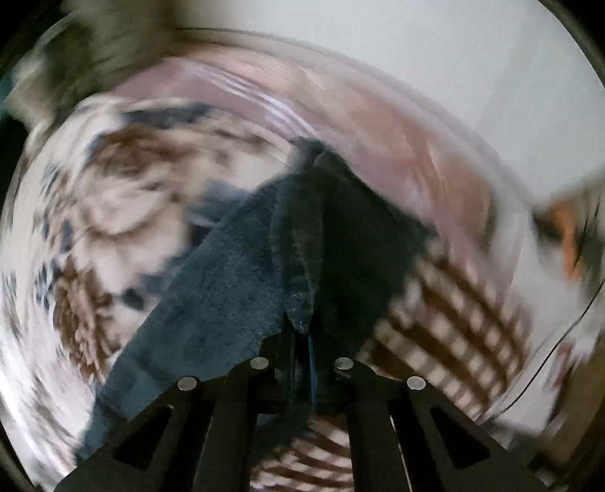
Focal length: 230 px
If I'm looking through this camera, how far away is the surface at (x=325, y=131)? Reply in plain English.
0.161 m or so.
If I'm looking through this camera, how far away is the surface at (x=112, y=314)? Reply in plain English.
0.135 m or so.
If I'm looking through this camera, how far away is the surface at (x=327, y=115)? Reply in plain English.
0.169 m or so.
If I'm looking through this camera, how far away is the surface at (x=371, y=191)? Reply in plain English.
0.139 m or so.
If I'm looking through this camera, how far away is the surface at (x=159, y=239)? Reply in plain English.
0.138 m or so.
If I'm looking through this camera, how far away is the surface at (x=221, y=408)? Reply in plain English.
0.053 m or so.
Find the depth of the surface at (x=330, y=282). Reply in plain English.
Around 0.122 m.
